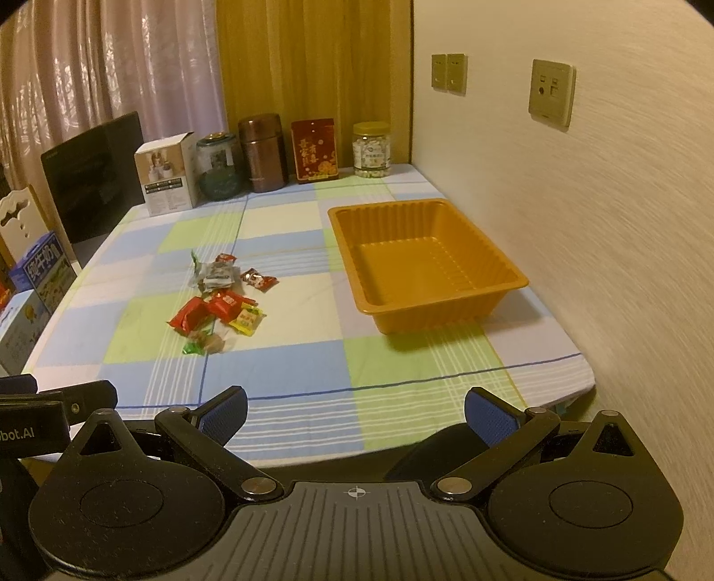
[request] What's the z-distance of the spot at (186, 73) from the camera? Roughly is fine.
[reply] Roughly 120 cm from the viewpoint.
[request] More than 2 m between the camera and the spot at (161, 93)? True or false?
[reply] false
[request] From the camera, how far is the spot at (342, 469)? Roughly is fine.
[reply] The spot at (342, 469) sits about 30 cm away.
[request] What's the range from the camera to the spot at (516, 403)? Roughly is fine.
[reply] 32 cm from the camera.
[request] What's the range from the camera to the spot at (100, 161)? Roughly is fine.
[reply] Approximately 75 cm.
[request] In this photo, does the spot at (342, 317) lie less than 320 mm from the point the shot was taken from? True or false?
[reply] false
